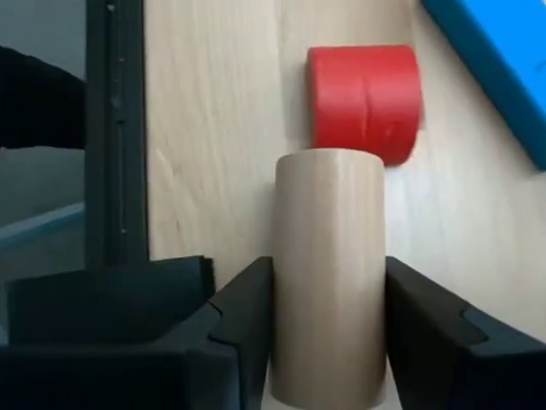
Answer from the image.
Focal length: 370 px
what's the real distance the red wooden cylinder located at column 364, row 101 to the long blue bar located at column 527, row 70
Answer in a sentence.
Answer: The long blue bar located at column 527, row 70 lies at a distance from the red wooden cylinder located at column 364, row 101 of about 5.2 centimetres.
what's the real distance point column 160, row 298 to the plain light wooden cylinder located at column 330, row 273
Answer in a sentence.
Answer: The plain light wooden cylinder located at column 330, row 273 lies at a distance from point column 160, row 298 of about 4.9 centimetres.
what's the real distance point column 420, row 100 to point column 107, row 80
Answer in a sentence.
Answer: Point column 107, row 80 lies at a distance from point column 420, row 100 of about 9.7 centimetres.
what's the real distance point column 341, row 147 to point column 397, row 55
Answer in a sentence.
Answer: Point column 397, row 55 lies at a distance from point column 341, row 147 of about 3.1 centimetres.
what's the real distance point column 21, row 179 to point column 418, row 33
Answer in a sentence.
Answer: Point column 418, row 33 lies at a distance from point column 21, row 179 of about 104.1 centimetres.
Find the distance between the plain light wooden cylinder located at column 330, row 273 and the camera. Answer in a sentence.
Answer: Relative to the camera, the plain light wooden cylinder located at column 330, row 273 sits at a depth of 8.4 centimetres.
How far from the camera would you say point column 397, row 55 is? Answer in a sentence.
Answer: Along the camera's viewing axis, point column 397, row 55 is 10.3 centimetres out.
